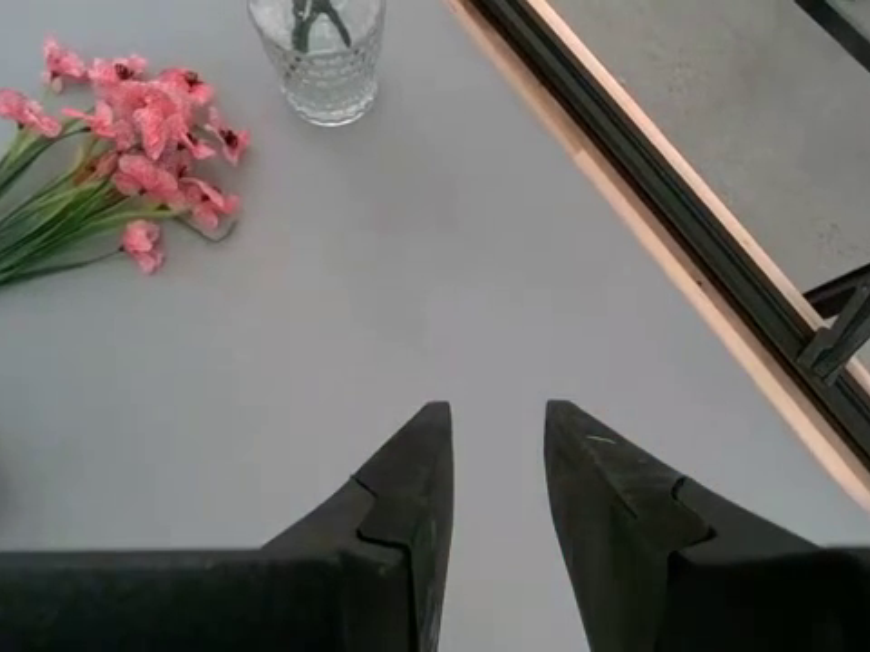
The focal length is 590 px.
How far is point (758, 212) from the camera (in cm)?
146.5
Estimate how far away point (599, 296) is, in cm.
35.6
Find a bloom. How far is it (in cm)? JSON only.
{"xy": [142, 232], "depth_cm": 32.9}
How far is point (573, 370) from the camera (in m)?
0.341
